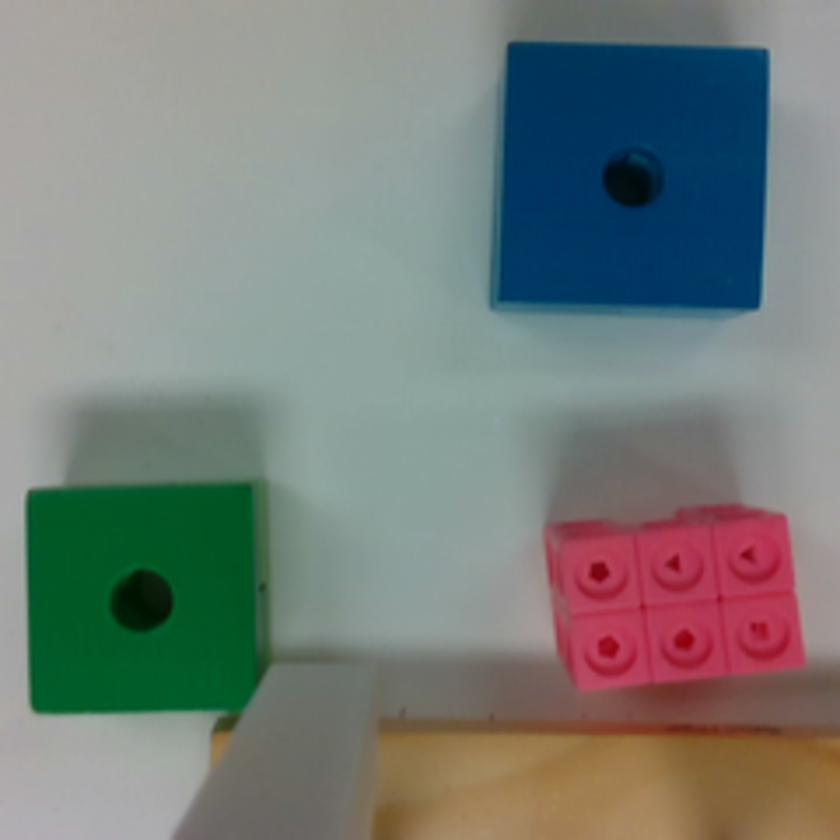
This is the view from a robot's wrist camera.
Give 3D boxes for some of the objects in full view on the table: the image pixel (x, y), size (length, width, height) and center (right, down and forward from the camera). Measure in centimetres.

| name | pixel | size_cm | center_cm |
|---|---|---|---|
| pink block | [593, 565] | [2.1, 2.1, 3.7] | [4.5, 3.9, 29.6] |
| blue cube | [631, 176] | [7.1, 7.0, 2.9] | [5.7, -6.5, 30.0] |
| green cube | [141, 596] | [6.2, 5.9, 2.9] | [-7.2, 4.7, 30.1] |

